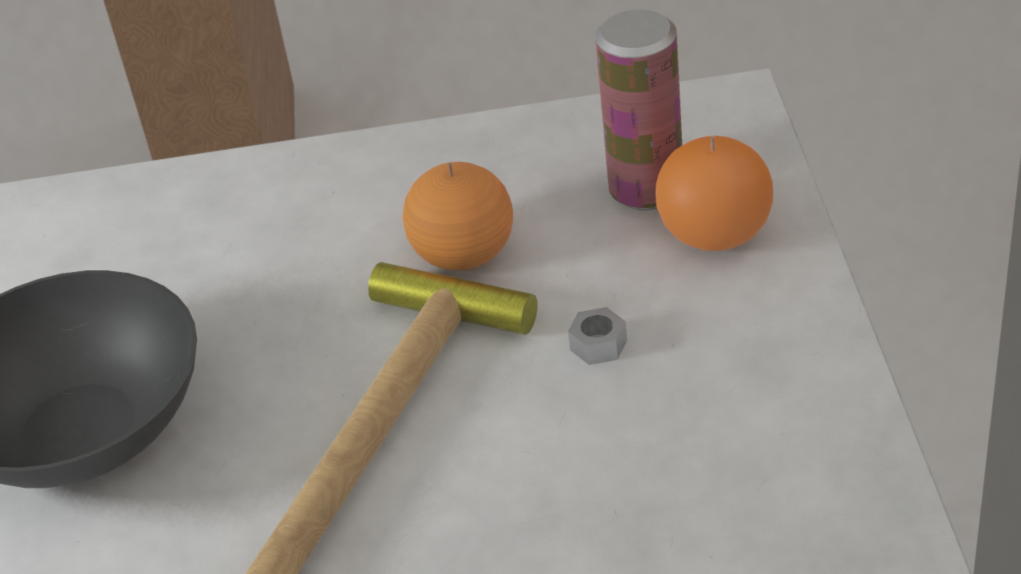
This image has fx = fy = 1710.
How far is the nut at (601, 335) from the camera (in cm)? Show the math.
True size ≈ 3.6 cm
Edge pixels: (569, 341), (625, 331)
Size in the image = √((625 − 569)² + (341 − 331)²) = 57 px
Depth = focal length × true size / size in the image = 1710 × 3.6 / 57 = 108.0 cm
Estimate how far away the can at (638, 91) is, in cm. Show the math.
True size ≈ 13.9 cm
Edge pixels: (634, 9), (645, 208)
Size in the image = √((645 − 634)² + (208 − 9)²) = 199 px
Depth = focal length × true size / size in the image = 1710 × 13.9 / 199 = 119.4 cm
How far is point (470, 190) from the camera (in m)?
1.117
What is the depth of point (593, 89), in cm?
285.7
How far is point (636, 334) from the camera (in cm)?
109.3
